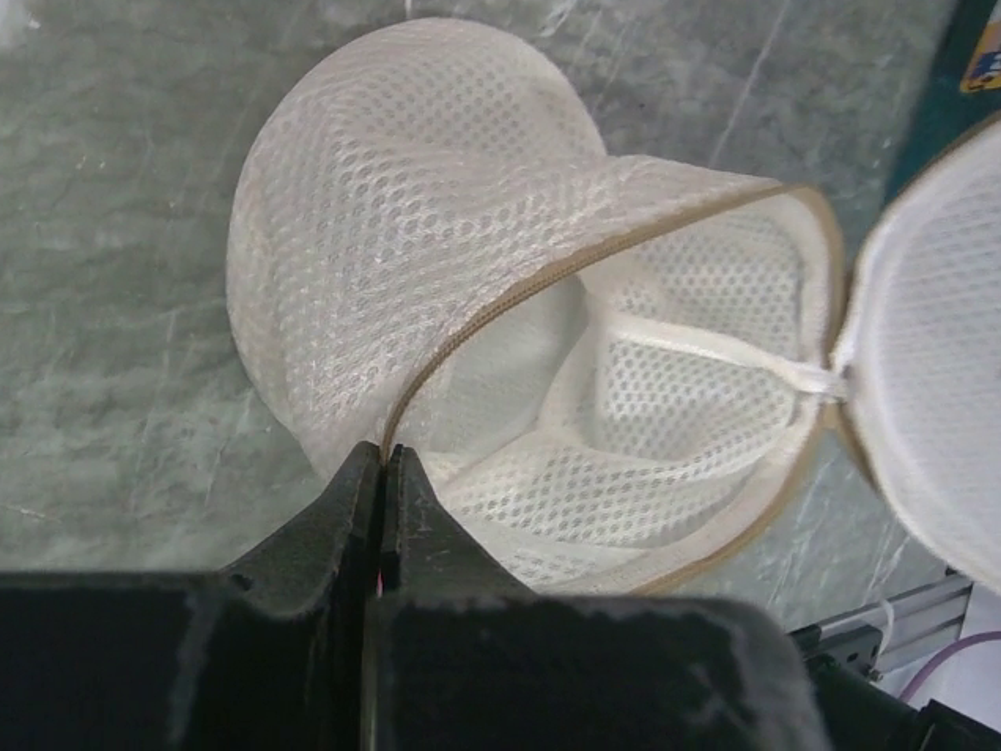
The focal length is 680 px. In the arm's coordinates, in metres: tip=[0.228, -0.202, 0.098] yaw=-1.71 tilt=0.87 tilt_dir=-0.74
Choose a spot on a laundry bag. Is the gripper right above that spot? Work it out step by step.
Laundry bag: at (564, 310)
Where the gripper would land: (272, 397)
Offset right in the picture: about 0.094 m
Offset up in the picture: about 0.023 m
Picture right, in the arm's axes = (cos(yaw), sin(yaw)) = (cos(-1.71), sin(-1.71)) = (-0.139, -0.990)
Picture up, in the arm's axes = (-sin(yaw), cos(yaw)) = (0.990, -0.139)
Move = offset right * picture right + offset up * picture up = 0.094 * (-0.139, -0.990) + 0.023 * (0.990, -0.139) = (0.010, -0.096) m
New position = tip + move = (0.228, -0.202) + (0.010, -0.096) = (0.238, -0.298) m
Distance to move = sqrt(0.010^2 + (-0.096)^2) = 0.097 m
Lined up (within 0.02 m)? 0.097 >= 0.02, so no
